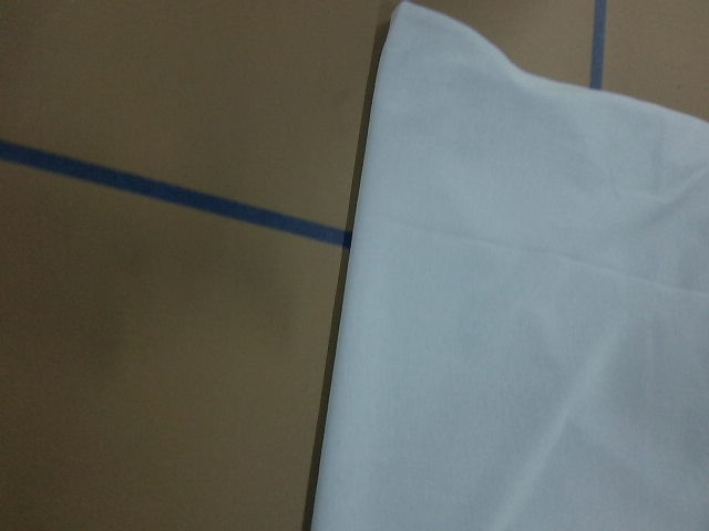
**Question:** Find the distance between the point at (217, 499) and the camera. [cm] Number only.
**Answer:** 23.0

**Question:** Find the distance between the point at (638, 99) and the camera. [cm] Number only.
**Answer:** 32.2

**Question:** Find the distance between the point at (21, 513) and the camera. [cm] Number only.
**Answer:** 20.8

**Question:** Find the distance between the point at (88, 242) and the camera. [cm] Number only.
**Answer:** 22.3

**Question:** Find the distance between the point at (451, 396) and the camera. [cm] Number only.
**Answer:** 26.5

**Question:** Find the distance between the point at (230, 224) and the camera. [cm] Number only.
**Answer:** 24.2

